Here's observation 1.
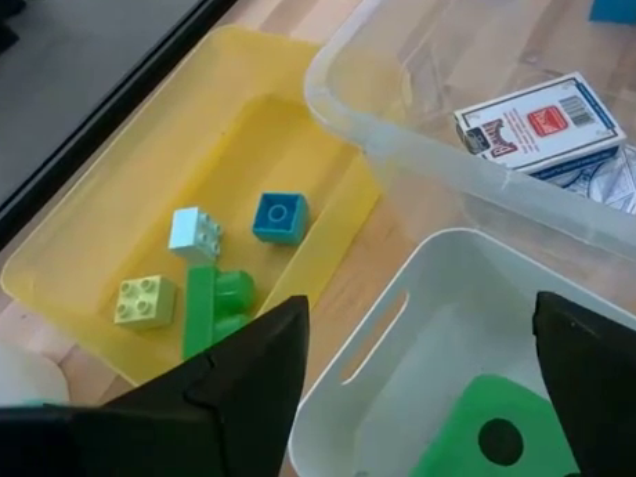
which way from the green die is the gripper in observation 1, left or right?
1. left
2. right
1
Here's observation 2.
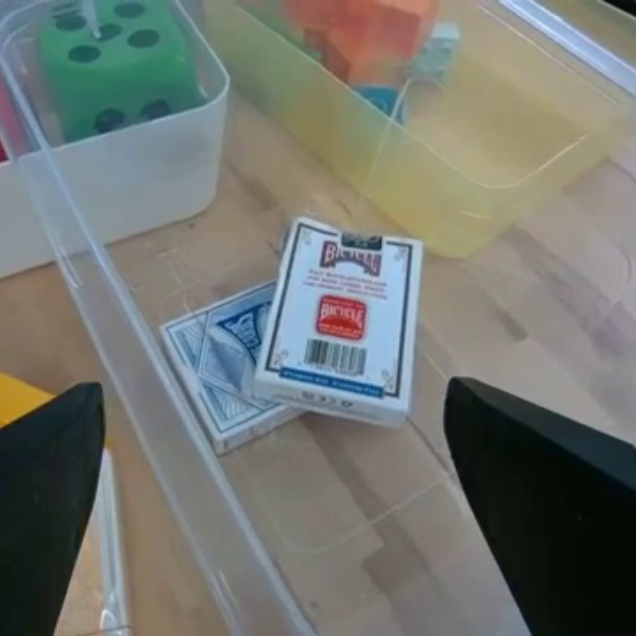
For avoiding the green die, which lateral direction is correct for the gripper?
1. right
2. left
1
